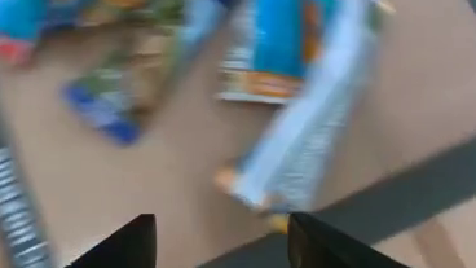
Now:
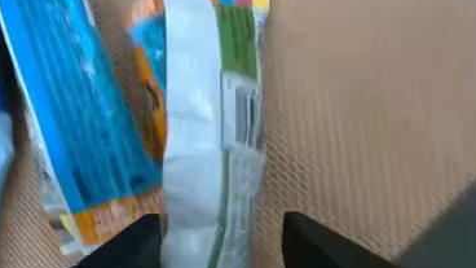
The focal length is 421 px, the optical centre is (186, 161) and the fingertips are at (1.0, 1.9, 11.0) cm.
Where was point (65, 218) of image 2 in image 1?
[241, 72]
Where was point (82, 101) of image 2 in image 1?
[280, 14]
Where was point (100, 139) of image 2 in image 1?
[280, 37]
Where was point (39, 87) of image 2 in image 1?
out of view
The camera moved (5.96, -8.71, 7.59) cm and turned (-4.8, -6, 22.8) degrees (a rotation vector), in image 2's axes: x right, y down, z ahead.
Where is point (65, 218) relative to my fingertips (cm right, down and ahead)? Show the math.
In image 1: (241, 72)
Lens distortion: small
With the camera's turn undone = (241, 72) rotated by (4.8, 6, -22.8) degrees = (240, 10)
Parallax in y = 10 - 218 = -208 px
Pixels from centre = 10 - 161 = -151 px
Depth = (focal length * move down - pixels from centre * move ahead) / parallax = (421 * (-8.71) - (-151) * 7.59) / (-208) = (-3666.91 - (-1146.09)) / (-208) = -2520.82 / (-208) = 12.1 cm
Right of the camera = (x - centre x) * depth / focal length = (65 - 186) * 12.1 / 421 = -3.5 cm
Down from the camera = (y - centre y) * depth / focal length = (218 - 161) * 12.1 / 421 = 1.6 cm
From the fingertips = (right, down, depth) - fingertips = (-3.5, 1.6, 12.1) - (1.0, 1.9, 11.0) = (-4.5, -0.3, 1.1) cm
Between the fingers? maybe
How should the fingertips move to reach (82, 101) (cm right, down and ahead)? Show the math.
In image 1: (280, 14)
Lens distortion: small
With the camera's turn undone = (280, 14) rotated by (4.8, 6, -22.8) degrees = (254, -66)
Parallax in x = 254 - 82 = 172 px
Pixels from centre = 254 - 186 = 68 px
Depth = (focal length * move right - pixels from centre * move ahead) / parallax = (421 * 5.96 - 68 * 7.59) / 172 = (2509.16 - 516.12) / 172 = 1993.04 / 172 = 11.6 cm
Right of the camera = (x - centre x) * depth / focal length = (82 - 186) * 11.6 / 421 = -2.9 cm
Down from the camera = (y - centre y) * depth / focal length = (101 - 161) * 11.6 / 421 = -1.7 cm
From the fingertips = (right, down, depth) - fingertips = (-2.9, -1.7, 11.6) - (1.0, 1.9, 11.0) = (-3.9, -3.6, 0.6) cm
Between the fingers? no
